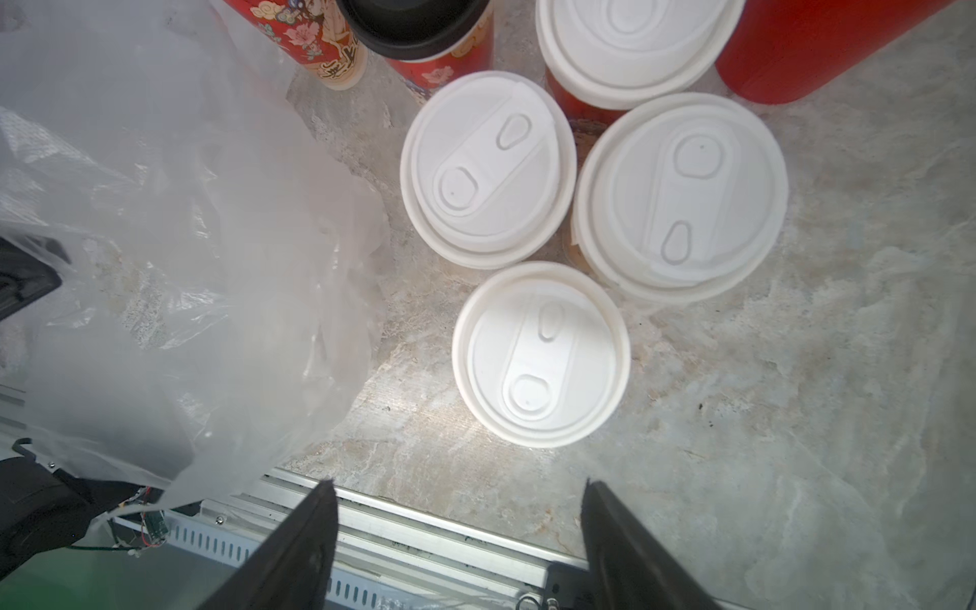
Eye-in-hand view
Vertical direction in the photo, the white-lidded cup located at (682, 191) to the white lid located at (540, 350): down.
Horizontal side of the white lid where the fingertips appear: left
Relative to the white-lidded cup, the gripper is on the left.
